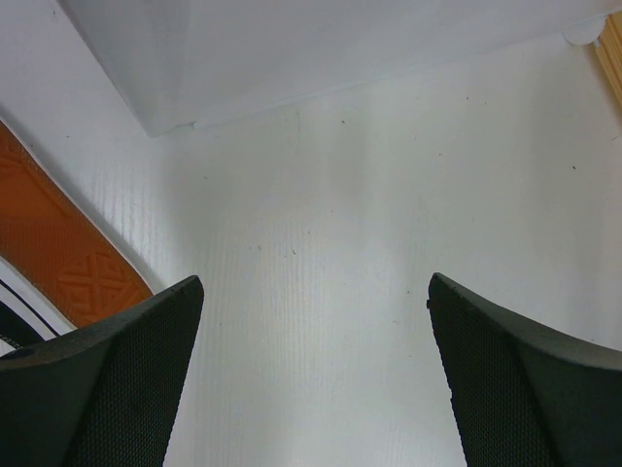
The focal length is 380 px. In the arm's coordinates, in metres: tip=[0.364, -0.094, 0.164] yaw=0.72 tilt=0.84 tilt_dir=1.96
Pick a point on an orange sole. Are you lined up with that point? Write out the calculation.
Orange sole: at (51, 242)
Where the gripper would land if lowered vertically: (246, 242)
Error right in the picture ≈ -0.118 m
Error up in the picture ≈ 0.010 m
Picture right, in the arm's axes = (cos(yaw), sin(yaw)) = (cos(0.72), sin(0.72)) = (0.752, 0.659)
Picture up, in the arm's axes = (-sin(yaw), cos(yaw)) = (-0.659, 0.752)
Move = error right * picture right + error up * picture up = -0.118 * (0.752, 0.659) + 0.010 * (-0.659, 0.752) = (-0.095, -0.070) m
New position = tip + move = (0.364, -0.094) + (-0.095, -0.070) = (0.269, -0.164) m
Length of the move = sqrt((-0.095)^2 + (-0.070)^2) = 0.118 m
Lined up (within 0.02 m)? 0.118 >= 0.02, so no
